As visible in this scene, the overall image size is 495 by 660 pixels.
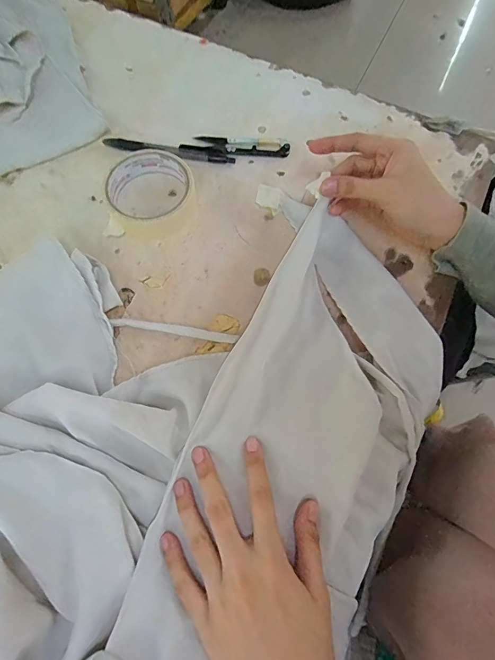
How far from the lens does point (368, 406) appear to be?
11.21 inches

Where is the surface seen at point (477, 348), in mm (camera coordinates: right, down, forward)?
(441, 35, 699)

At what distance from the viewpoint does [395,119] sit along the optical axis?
41.3 centimetres

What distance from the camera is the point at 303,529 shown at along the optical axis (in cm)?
26.1

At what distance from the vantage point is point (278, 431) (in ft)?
0.958

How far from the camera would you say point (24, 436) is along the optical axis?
26.4 centimetres

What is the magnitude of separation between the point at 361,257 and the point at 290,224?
7.7cm

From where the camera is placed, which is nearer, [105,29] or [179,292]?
[179,292]

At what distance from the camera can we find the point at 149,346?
1.046 ft

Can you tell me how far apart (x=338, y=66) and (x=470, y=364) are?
1523mm

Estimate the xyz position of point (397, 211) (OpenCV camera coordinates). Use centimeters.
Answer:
(13.1, -10.4, 31.9)

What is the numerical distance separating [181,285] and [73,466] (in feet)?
0.569

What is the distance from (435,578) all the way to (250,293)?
27.3 cm

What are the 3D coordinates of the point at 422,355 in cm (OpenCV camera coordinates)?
(15.2, 2.2, 31.5)

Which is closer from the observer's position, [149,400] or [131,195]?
[149,400]

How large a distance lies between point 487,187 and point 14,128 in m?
0.511

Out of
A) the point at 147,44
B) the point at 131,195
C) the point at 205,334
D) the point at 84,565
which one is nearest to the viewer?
the point at 84,565

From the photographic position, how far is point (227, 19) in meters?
1.525

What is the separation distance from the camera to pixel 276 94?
0.420 meters

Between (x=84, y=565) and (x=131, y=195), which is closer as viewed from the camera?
(x=84, y=565)

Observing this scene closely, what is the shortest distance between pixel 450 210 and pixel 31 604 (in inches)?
16.57

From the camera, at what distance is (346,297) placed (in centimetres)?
32.9

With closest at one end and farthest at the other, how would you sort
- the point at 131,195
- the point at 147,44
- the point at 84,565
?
the point at 84,565 → the point at 131,195 → the point at 147,44
